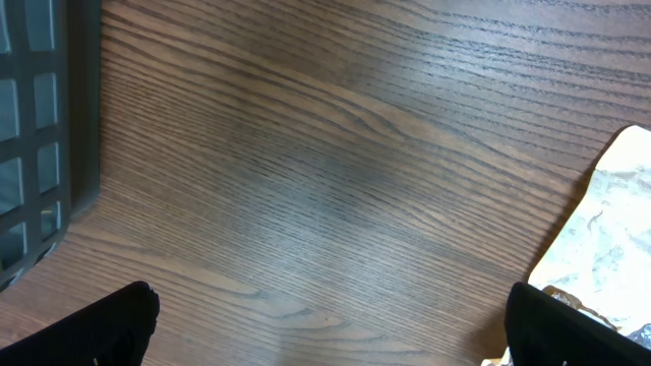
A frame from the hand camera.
Is distance camera to the spot at pixel (390,216) smaller than 30 cm? Answer yes or no.
yes
What's the camera depth reading for the spot at pixel (73,123) in cm? Round it. Number only.
19
Quick check: how far is the spot at pixel (73,123) from the spot at pixel (600,150) in cm? Round it. Number only.
30
how far away is the spot at pixel (389,74) from the camera in this shot
In cm, please. Round it. Number only.
18
